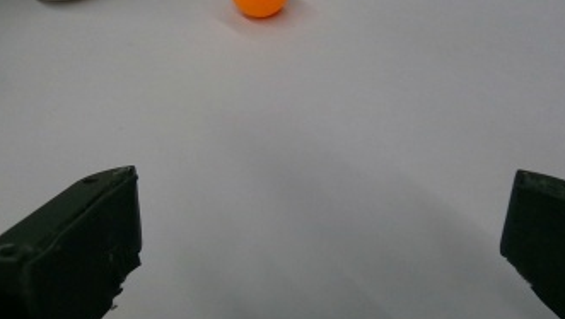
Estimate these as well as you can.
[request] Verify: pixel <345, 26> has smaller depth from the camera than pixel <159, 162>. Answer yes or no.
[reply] no
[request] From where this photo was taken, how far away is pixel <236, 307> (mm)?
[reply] 130 millimeters
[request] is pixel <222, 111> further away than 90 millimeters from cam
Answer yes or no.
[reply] yes
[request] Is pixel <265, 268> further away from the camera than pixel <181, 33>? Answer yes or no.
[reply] no
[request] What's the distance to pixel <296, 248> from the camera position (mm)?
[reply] 143 millimeters
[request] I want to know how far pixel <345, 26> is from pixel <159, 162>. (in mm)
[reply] 146 millimeters
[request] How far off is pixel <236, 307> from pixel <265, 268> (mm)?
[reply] 17 millimeters
